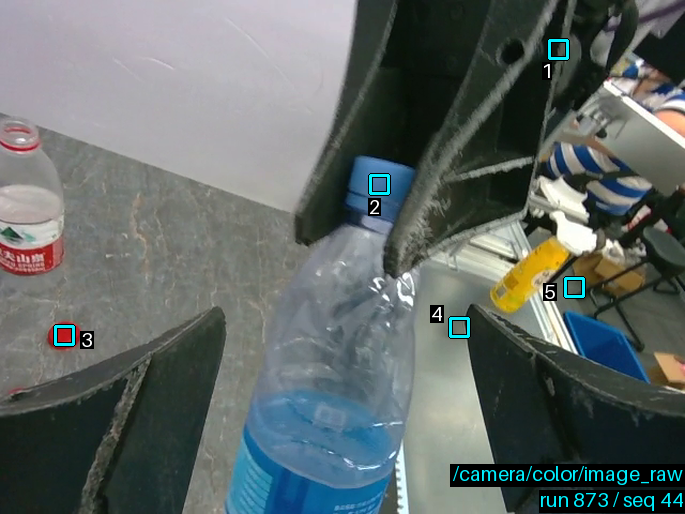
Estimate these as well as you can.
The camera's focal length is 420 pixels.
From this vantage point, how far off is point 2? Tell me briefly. Point 2 sits about 5.6 inches away.
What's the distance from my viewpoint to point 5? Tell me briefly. Point 5 sits about 107.8 inches away.
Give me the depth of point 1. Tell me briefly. I'd estimate 5.7 inches.
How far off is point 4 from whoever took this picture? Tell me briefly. It's 31.6 inches away.
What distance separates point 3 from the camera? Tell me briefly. Depth: 18.9 inches.
